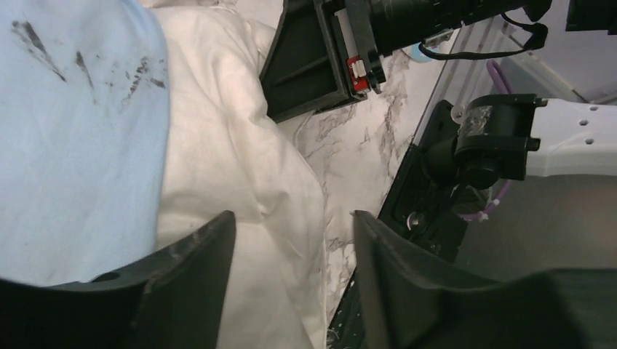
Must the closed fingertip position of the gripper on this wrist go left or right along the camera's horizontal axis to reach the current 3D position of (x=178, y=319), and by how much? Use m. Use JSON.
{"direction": "left", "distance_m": 0.026}

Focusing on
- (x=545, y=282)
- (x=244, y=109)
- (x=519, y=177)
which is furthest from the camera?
(x=519, y=177)

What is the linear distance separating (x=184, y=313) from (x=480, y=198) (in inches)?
18.31

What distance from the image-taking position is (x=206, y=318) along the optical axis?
10.0 cm

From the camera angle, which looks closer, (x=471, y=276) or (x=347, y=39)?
(x=471, y=276)

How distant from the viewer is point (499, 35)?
0.54 m

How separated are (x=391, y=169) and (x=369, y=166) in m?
0.03

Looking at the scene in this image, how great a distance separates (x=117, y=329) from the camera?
54mm

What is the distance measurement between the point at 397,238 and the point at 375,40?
135mm

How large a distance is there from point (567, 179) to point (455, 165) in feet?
1.06

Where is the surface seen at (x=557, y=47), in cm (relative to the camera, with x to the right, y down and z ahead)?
(42.1, -22.3, 53.3)

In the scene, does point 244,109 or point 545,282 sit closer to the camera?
point 545,282

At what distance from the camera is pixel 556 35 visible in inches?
20.48

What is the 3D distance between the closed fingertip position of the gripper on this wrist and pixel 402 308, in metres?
0.08

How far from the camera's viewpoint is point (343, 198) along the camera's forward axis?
0.39 meters

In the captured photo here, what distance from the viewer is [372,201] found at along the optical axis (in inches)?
15.85

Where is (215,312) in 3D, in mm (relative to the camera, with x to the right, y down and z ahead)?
(-34, 47, 111)

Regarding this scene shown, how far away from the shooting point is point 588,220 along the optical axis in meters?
0.53

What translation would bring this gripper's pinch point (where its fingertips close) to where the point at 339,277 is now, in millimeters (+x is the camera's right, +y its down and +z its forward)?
(40, 98, 222)

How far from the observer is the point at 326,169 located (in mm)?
389

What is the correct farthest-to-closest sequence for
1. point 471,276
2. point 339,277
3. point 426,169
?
point 426,169 → point 339,277 → point 471,276

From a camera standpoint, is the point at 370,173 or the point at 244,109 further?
the point at 370,173

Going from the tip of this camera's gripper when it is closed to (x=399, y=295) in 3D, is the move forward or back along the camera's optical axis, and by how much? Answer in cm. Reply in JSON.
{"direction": "back", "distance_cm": 7.4}

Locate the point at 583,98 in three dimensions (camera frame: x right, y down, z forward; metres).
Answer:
(0.508, -0.148, 0.581)

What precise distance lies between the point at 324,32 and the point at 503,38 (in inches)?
19.99

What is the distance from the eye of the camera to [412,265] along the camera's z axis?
83mm

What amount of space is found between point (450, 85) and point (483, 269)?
0.28m
